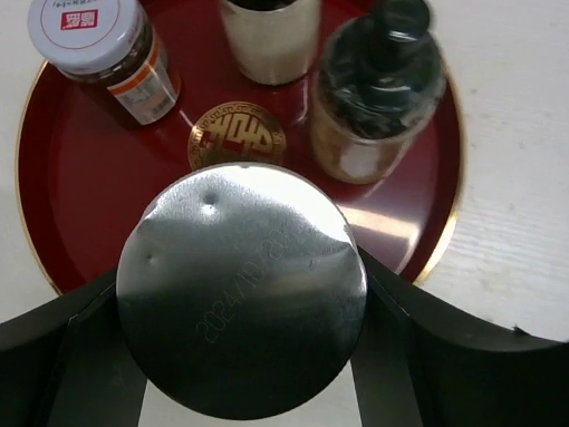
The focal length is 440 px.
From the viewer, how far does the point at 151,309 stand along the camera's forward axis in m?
0.10

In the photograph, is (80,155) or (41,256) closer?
(41,256)

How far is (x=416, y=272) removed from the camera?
10.78 inches

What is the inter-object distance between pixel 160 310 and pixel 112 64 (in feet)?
0.61

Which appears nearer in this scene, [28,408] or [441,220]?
[28,408]

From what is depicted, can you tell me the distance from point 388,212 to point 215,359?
0.22 metres

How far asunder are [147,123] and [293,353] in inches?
10.00

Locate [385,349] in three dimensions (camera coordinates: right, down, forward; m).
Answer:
(0.021, 0.028, 0.093)

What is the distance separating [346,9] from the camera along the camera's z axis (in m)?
0.33

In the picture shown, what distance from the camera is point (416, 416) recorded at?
7.5 centimetres

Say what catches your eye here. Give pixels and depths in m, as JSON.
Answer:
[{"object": "brown dark-lidded jar", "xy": [144, 79], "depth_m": 0.263}, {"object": "pale bottle", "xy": [266, 3], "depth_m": 0.226}, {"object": "white cylinder", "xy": [242, 287], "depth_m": 0.097}, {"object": "lidded jar", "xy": [90, 31], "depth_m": 0.225}]

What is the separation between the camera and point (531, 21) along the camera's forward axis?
32.3cm

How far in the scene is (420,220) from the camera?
296 mm

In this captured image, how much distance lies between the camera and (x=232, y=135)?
1.028 ft

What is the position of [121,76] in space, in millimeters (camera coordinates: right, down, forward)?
(-95, -80, 247)

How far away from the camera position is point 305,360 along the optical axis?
0.319 ft

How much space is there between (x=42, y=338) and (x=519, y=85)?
0.34 m

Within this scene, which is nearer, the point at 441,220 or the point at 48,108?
the point at 441,220
